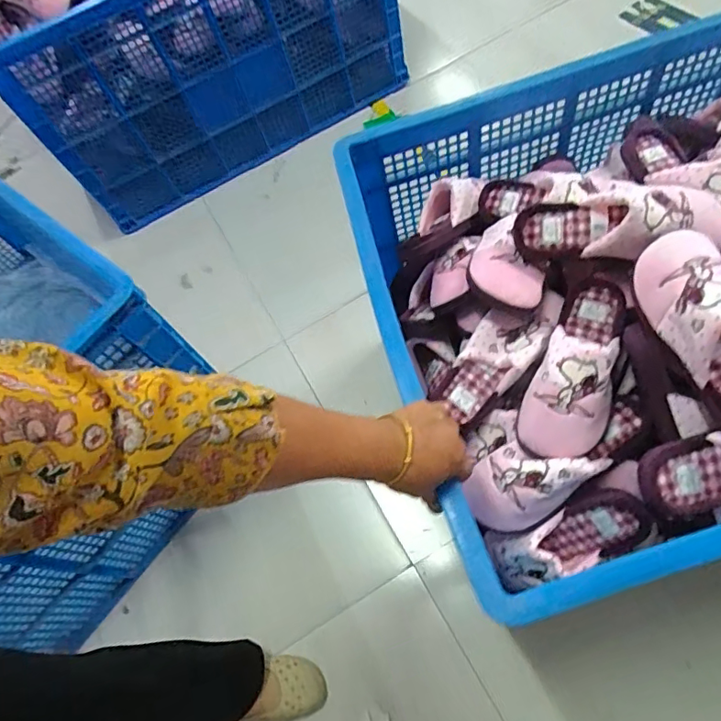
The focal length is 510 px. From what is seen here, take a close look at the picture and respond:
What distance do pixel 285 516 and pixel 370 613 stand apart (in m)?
0.246

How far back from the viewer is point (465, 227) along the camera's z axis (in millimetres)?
768

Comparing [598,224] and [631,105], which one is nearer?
[598,224]

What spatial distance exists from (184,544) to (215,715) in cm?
35.8

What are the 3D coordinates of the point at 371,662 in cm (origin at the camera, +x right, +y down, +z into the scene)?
(2.2, 55.9, 94.4)

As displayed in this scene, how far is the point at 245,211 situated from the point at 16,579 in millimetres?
1113

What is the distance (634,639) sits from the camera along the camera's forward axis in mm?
867

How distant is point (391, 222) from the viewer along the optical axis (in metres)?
0.894

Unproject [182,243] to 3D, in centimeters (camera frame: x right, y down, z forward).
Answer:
(-45.3, -29.8, 133.2)

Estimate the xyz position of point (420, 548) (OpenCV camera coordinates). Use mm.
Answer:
(116, 360, 977)

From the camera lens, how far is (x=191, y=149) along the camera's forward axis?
1393mm

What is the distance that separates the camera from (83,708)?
60.7 cm

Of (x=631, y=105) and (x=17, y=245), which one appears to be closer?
(x=631, y=105)

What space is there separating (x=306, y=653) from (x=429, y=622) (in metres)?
0.232

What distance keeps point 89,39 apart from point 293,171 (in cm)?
60.5

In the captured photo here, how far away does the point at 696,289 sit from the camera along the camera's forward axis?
50.7cm

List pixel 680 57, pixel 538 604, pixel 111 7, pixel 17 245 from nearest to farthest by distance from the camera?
1. pixel 538 604
2. pixel 680 57
3. pixel 111 7
4. pixel 17 245

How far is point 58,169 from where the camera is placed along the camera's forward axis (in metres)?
1.676

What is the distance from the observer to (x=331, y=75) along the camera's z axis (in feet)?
4.829

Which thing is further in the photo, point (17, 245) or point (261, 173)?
point (261, 173)

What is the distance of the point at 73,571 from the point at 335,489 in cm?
47.2

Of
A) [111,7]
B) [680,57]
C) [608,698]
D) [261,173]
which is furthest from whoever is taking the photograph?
[261,173]

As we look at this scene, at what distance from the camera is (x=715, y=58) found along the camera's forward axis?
767mm
